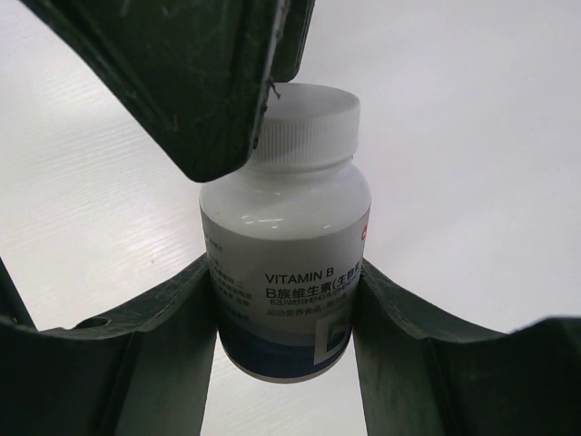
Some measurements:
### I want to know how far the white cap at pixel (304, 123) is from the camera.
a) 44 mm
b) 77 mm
b) 77 mm

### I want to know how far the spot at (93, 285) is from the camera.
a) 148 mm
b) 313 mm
b) 313 mm

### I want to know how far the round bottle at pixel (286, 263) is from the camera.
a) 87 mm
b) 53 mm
a) 87 mm

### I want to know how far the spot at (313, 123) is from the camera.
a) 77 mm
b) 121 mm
a) 77 mm

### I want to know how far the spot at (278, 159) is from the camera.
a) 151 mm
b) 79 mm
b) 79 mm

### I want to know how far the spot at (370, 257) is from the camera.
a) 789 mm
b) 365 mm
b) 365 mm

